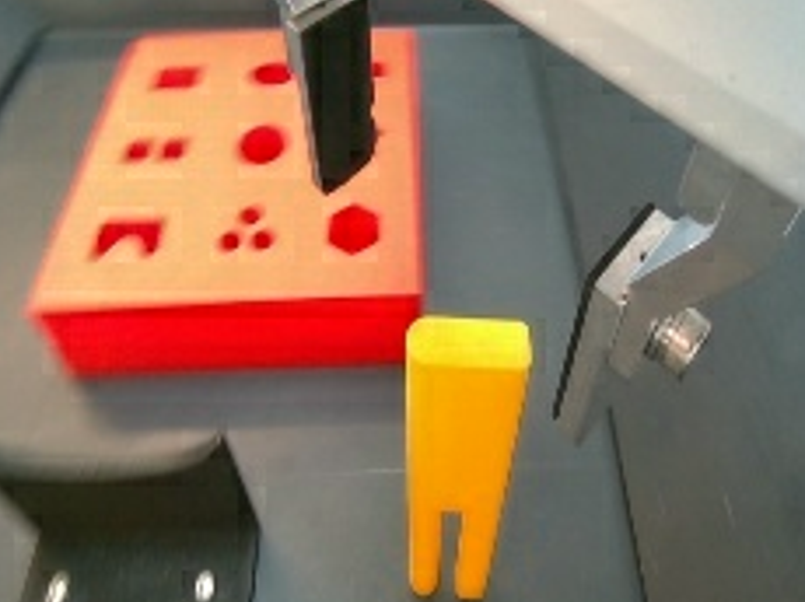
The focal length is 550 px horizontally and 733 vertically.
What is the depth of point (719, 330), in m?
0.30
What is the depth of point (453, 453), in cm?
20.1
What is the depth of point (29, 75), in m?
0.51
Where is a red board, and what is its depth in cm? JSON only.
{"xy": [194, 232], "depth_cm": 34.2}
